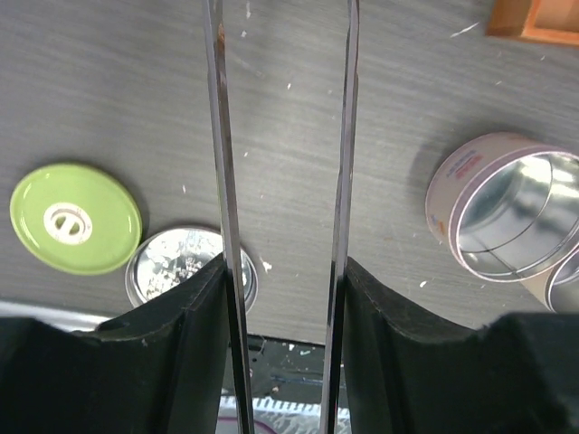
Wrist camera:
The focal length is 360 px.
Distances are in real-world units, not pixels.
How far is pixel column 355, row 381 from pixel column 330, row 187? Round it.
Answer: 27 centimeters
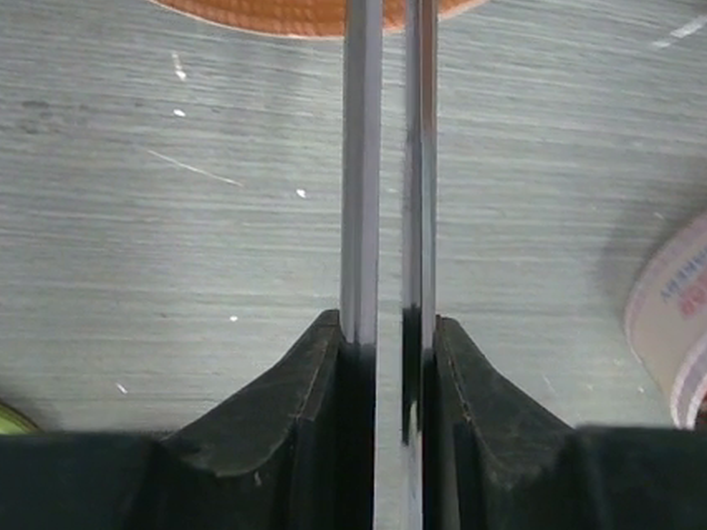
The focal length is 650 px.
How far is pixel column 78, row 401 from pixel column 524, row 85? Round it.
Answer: 25 centimeters
